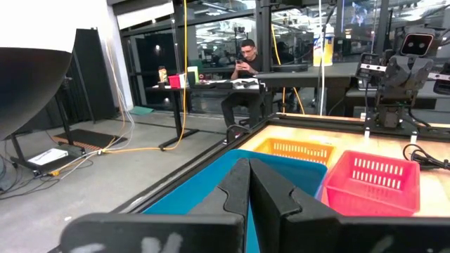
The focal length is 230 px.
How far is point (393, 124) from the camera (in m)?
0.633
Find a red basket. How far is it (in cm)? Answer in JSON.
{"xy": [370, 183], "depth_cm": 42.5}
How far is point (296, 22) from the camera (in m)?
3.235
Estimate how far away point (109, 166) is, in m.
2.560
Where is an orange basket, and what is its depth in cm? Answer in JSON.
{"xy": [314, 152], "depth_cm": 49.8}
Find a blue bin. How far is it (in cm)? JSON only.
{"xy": [305, 172], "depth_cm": 39.7}
